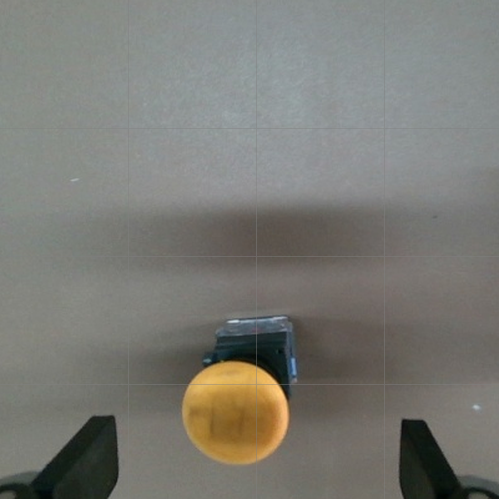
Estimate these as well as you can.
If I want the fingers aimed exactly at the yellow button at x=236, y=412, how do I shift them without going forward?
left 1.0 centimeters, then up 0.5 centimeters
